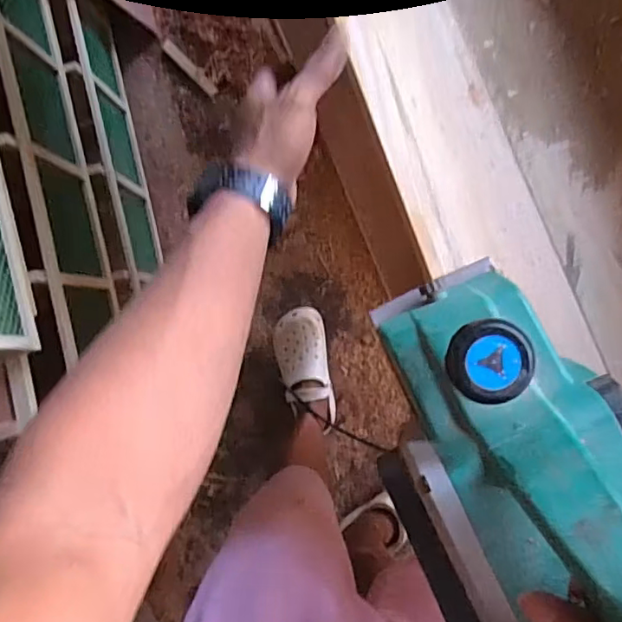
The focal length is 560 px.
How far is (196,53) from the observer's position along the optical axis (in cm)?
146.0

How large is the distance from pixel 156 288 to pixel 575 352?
33.6 cm

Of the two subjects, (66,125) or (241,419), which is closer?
(66,125)

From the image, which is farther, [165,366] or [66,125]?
[66,125]

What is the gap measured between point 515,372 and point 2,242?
73.5cm

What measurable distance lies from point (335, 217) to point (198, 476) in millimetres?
1077

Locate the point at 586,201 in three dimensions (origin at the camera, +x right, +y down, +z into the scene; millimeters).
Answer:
(225, -90, 459)

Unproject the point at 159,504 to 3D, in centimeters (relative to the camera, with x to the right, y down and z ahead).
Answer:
(-7.6, 9.7, 28.1)

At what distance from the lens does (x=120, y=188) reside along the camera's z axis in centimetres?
116.1

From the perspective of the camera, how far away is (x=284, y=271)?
1.392 m

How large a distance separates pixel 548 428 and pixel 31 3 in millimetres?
1192

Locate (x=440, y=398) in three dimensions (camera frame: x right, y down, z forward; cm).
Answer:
(8.2, 5.5, 35.3)

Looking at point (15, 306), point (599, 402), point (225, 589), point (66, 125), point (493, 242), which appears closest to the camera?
point (599, 402)

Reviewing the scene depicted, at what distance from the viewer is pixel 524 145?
1.528 ft

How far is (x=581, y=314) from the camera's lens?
460 millimetres

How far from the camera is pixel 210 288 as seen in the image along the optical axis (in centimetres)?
34.8

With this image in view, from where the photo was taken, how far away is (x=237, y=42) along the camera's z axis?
1.349 m

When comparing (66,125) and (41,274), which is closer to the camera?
(41,274)

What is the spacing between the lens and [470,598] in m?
0.326

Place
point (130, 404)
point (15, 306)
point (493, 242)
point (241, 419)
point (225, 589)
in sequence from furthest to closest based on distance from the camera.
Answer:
point (241, 419) → point (15, 306) → point (225, 589) → point (493, 242) → point (130, 404)

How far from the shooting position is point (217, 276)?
35.5 centimetres

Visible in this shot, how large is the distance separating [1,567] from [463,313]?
0.281m

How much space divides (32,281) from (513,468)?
74.2cm
